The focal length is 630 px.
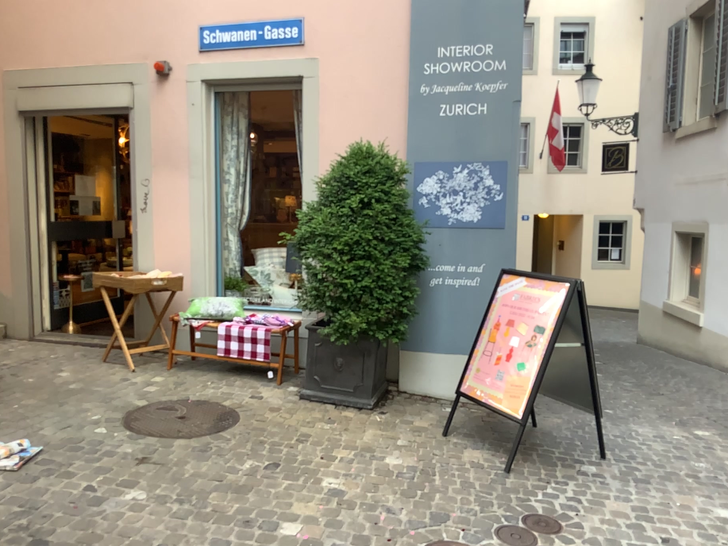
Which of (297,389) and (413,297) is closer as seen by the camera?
(413,297)

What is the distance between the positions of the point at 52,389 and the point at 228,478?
1985 mm

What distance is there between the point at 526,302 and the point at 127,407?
2648 millimetres

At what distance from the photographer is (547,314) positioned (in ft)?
11.9

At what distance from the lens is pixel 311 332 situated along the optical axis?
172 inches

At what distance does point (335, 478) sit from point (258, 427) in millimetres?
855

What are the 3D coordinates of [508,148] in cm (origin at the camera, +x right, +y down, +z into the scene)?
(105, -91, 460)

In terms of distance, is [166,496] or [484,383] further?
[484,383]

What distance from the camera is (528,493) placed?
3.22m

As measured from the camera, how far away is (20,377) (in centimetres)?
467

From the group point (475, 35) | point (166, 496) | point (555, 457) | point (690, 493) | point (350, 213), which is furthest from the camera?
point (475, 35)

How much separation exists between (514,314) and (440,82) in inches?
75.0

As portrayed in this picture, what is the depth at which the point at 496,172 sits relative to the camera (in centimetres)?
464

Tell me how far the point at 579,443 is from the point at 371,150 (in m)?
2.35

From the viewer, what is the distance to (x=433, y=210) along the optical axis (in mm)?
4790

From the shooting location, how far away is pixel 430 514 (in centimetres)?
291

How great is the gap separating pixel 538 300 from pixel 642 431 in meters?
1.44

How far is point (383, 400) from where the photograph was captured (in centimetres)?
463

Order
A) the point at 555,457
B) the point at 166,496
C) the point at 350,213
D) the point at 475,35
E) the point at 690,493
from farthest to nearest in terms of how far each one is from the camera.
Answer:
the point at 475,35, the point at 350,213, the point at 555,457, the point at 690,493, the point at 166,496

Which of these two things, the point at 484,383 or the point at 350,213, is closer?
the point at 484,383

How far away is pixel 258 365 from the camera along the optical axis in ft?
16.0

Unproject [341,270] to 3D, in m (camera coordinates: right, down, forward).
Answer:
(-0.15, -0.02, 4.11)

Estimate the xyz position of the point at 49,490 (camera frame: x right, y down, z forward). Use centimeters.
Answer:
(-144, 100, 288)
